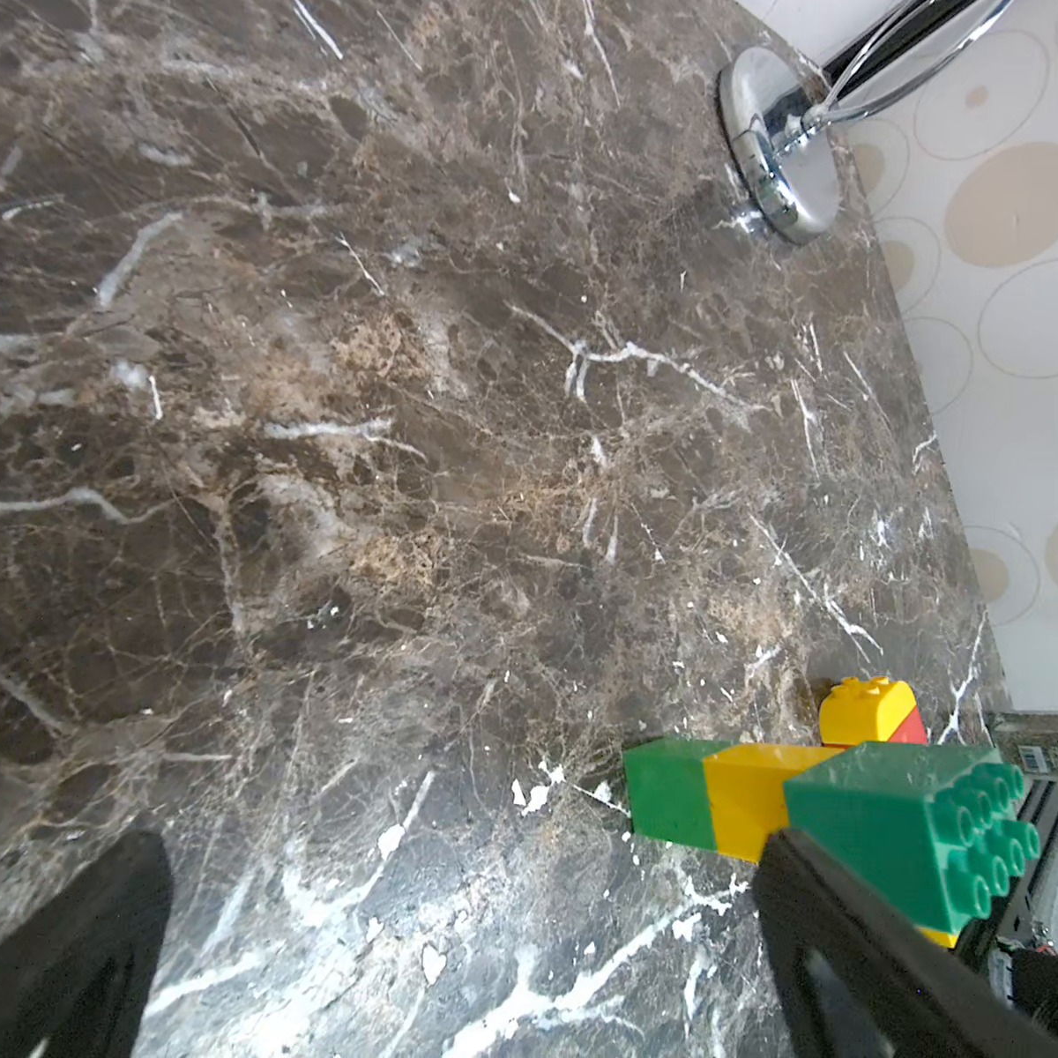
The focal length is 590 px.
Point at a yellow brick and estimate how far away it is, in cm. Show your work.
Location: (864, 711)
Opposite edges: (821, 713), (913, 710)
Size in pixels = sqrt((913 - 821)**2 + (713 - 710)**2) = 92 px
Actual size ~ 5.4 cm
Depth = focal length * actual size / size in pixels = 590 * 5.4 / 92 = 34.6 cm
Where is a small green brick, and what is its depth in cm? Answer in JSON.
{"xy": [664, 765], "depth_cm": 23.7}
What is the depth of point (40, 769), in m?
0.142
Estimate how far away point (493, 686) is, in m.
0.223
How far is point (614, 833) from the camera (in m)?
0.243
